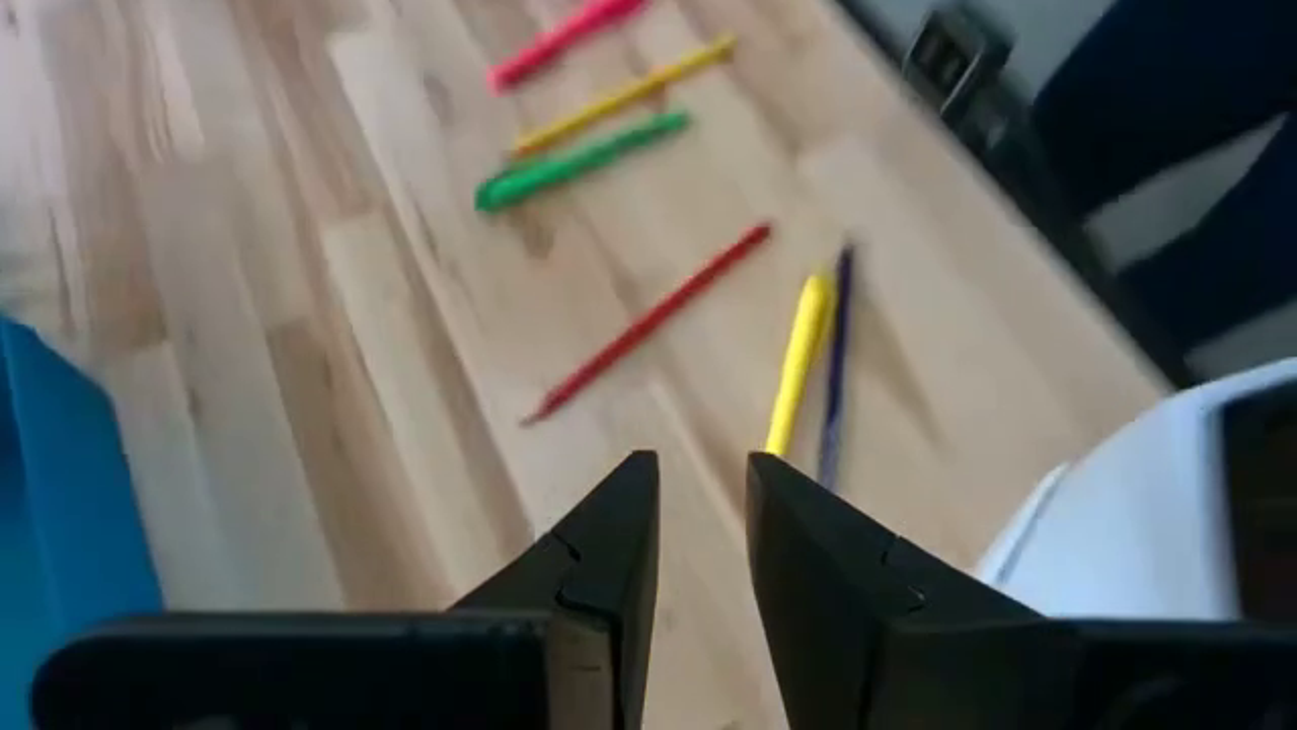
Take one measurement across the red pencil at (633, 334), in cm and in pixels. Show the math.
True span: about 17.7 cm
Endpoints: (524, 425), (768, 224)
Span in the image = sqrt((768 - 524)^2 + (425 - 224)^2) = 316 px
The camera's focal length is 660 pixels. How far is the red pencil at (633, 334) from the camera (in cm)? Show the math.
Distance from the camera = focal length * true span / span in the image = 660 * 17.7 / 316 = 37.0 cm
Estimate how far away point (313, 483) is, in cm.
31.6
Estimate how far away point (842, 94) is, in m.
0.418
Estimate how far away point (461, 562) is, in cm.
30.4
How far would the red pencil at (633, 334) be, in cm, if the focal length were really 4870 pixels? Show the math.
Distance from the camera = focal length * true span / span in the image = 4870 * 17.7 / 316 = 272.8 cm
